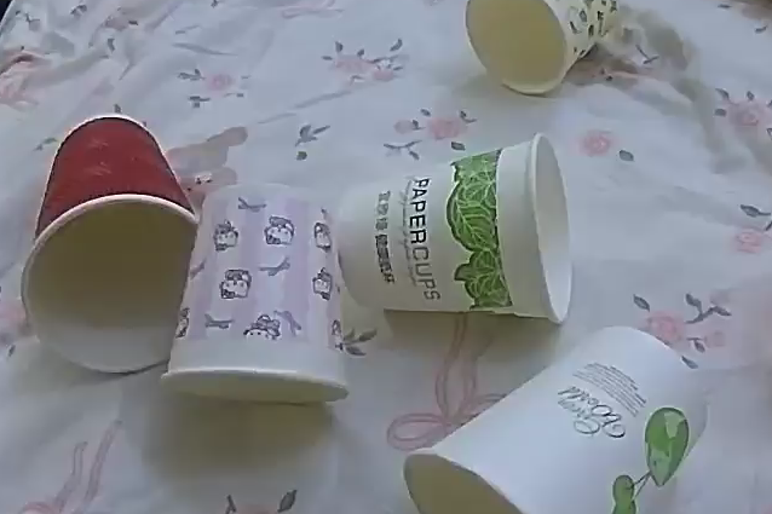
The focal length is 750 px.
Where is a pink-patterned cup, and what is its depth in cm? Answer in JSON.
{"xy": [259, 328], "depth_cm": 24.7}
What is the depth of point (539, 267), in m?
0.26
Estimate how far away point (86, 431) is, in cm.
29.9
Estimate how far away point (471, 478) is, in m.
0.20
